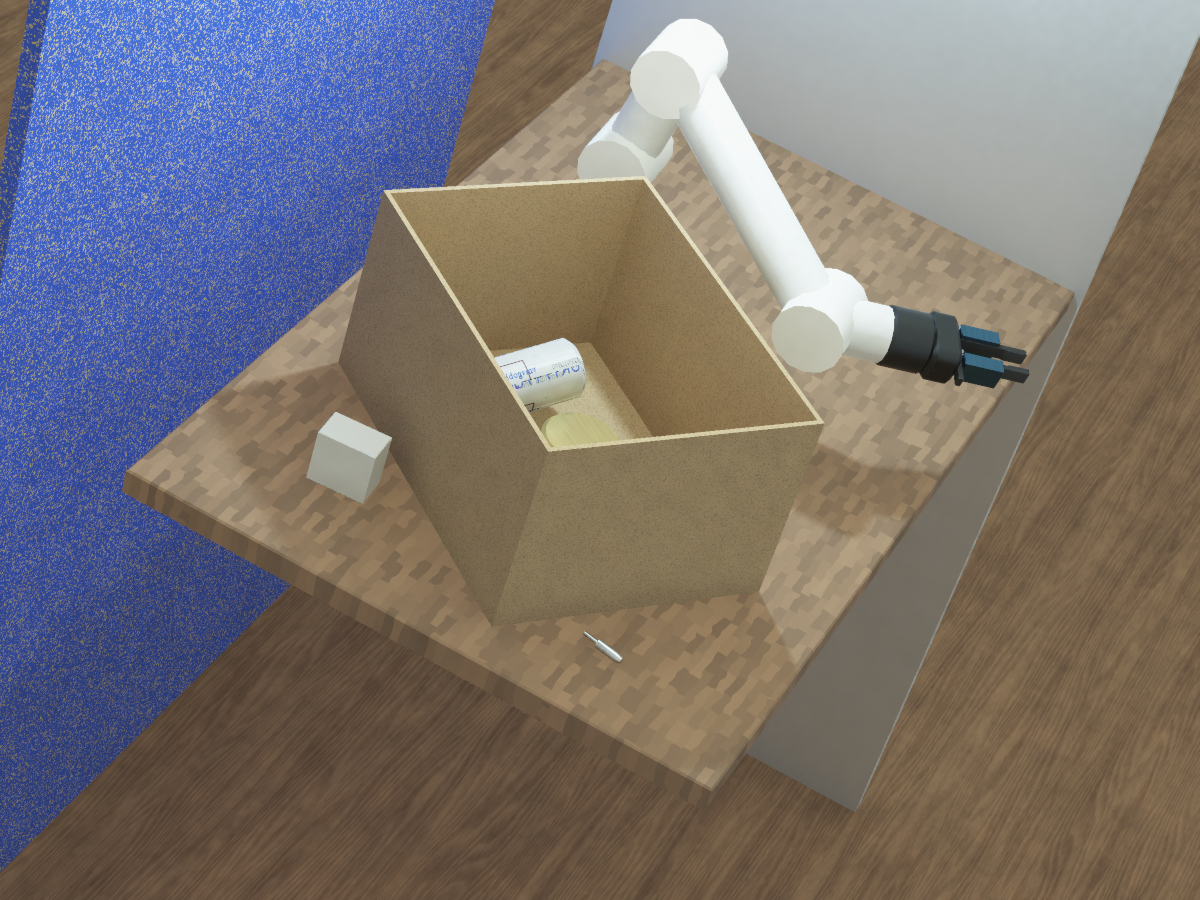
In terms of distance to the camera, which is greater: point (923, 598) or the block seen at (348, 457)? Answer: Point (923, 598)
Length of the straight line joining point (579, 415) and the block seen at (348, 457)? Report lengths in meters. Answer: 0.28 m
How far off is the plug seen at (605, 648) from point (702, 27)? Report lengths in meters. Answer: 0.70 m
At what distance from the camera does point (593, 568) appear? Report lengths in meters. Answer: 2.96 m
Which one's further back, point (859, 544) or point (457, 166)? Answer: Point (457, 166)
Depth reading at the plug seen at (605, 648)? Report lengths in meters. Answer: 2.96 m
Depth reading at point (702, 27)? Report lengths in meters. Answer: 3.24 m
